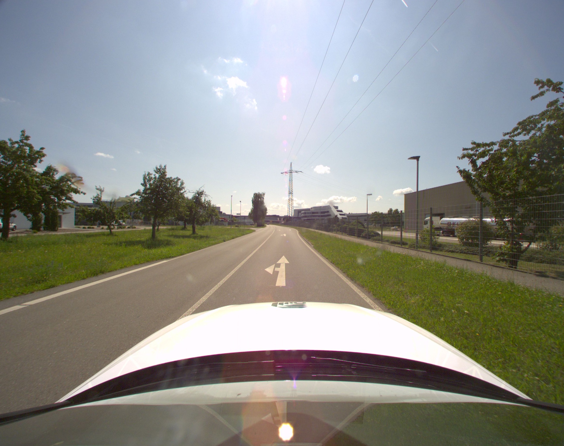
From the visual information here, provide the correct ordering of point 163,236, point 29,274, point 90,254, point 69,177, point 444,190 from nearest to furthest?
point 29,274, point 90,254, point 69,177, point 163,236, point 444,190

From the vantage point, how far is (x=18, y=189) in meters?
11.8

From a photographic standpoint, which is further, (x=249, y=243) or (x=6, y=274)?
(x=249, y=243)

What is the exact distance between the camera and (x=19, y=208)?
42.2 ft

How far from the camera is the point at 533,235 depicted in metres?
6.63

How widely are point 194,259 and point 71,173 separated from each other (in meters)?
12.5

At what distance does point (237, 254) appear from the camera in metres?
10.6

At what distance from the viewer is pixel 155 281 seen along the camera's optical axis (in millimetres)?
5799

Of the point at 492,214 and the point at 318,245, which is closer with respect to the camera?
the point at 492,214

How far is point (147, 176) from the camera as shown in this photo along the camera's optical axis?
16.4 m

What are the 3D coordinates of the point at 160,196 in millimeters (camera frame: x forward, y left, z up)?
(16031, 9510, 1863)

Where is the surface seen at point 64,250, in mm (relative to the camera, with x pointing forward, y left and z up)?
(10639, 11178, -1433)

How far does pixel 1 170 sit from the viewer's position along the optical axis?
12.5 m

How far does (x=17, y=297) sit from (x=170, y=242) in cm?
1236

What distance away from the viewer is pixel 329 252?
10048mm

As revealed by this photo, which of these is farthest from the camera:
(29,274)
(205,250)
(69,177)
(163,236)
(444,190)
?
(444,190)

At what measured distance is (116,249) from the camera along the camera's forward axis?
37.4ft

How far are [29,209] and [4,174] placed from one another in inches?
86.1

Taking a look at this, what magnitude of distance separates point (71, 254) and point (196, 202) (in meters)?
15.5

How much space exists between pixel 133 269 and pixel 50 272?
195 cm

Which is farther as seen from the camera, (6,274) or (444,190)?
(444,190)

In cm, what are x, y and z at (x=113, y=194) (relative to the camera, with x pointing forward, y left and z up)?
(2097, 1708, 263)

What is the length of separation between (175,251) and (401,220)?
12.9 meters
